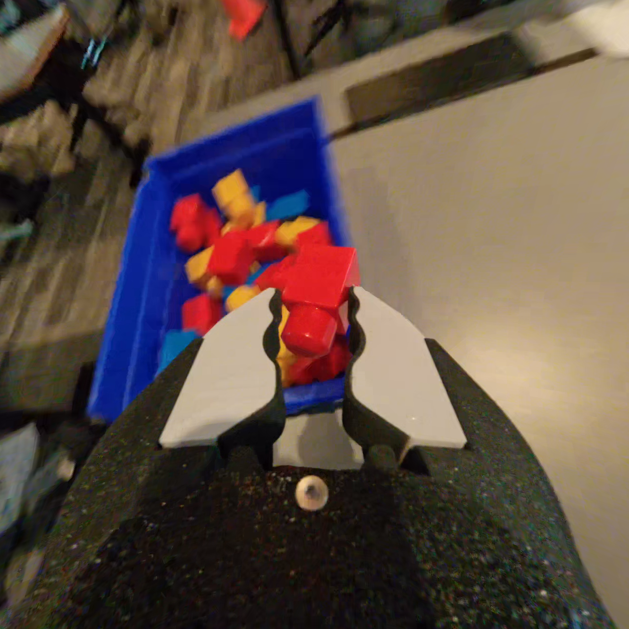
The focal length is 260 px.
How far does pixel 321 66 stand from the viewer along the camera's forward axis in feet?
6.173

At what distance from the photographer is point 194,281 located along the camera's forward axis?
320 millimetres

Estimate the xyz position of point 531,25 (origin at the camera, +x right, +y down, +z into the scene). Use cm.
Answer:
(30.8, -40.9, 37.4)

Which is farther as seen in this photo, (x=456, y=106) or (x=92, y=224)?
(x=92, y=224)

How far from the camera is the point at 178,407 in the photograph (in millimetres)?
70

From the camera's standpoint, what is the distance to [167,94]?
2.333m

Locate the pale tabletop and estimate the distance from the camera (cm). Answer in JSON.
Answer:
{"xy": [493, 221], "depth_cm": 28.2}

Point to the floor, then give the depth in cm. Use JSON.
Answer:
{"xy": [68, 238], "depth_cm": 190.1}

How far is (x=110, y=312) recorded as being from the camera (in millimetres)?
235

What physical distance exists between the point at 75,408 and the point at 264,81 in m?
2.459

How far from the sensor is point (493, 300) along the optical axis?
0.830 ft

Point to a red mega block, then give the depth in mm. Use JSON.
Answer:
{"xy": [318, 286], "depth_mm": 134}

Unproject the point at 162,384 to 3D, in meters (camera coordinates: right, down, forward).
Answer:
(-0.044, 0.020, 0.076)

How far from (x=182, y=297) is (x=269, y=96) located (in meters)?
0.415

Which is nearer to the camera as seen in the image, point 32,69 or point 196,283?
point 196,283

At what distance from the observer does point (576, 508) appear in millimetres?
187

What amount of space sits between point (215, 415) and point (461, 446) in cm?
6.1

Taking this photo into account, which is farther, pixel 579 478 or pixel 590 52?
pixel 590 52

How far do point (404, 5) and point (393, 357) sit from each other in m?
2.937

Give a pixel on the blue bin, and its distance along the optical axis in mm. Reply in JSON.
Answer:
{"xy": [136, 289], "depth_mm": 261}

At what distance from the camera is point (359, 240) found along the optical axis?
1.040 feet
